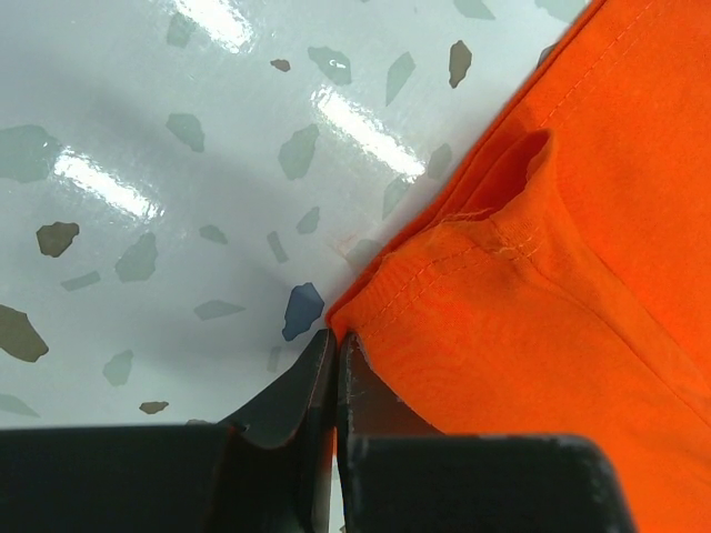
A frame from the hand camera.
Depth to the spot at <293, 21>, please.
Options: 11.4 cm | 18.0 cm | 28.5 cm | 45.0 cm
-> 11.4 cm
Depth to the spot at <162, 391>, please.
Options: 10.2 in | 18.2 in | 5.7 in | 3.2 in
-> 5.7 in
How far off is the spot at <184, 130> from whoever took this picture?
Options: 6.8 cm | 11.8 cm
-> 11.8 cm
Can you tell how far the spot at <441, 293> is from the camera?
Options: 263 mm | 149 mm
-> 149 mm
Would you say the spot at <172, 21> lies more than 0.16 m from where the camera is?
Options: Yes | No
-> No
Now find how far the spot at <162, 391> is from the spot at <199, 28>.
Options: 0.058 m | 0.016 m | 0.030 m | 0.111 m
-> 0.111 m
